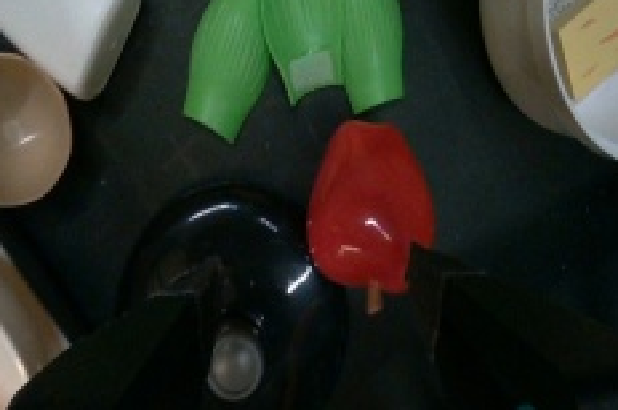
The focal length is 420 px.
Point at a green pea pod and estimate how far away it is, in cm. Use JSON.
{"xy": [299, 30], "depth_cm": 17.0}
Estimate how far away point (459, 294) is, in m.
0.110
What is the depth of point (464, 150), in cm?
20.0
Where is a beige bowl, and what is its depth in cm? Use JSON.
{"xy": [6, 123], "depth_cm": 16.6}
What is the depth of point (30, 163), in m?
0.167
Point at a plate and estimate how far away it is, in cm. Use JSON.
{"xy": [616, 115], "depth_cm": 17.1}
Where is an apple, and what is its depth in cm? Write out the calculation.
Pixel: (371, 198)
Edge pixels: (307, 216), (432, 216)
Size in pixels = 432 - 307 = 125 px
Physical size ≈ 4.8 cm
Depth = focal length · physical size / size in pixels = 420 · 4.8 / 125 = 16.1 cm
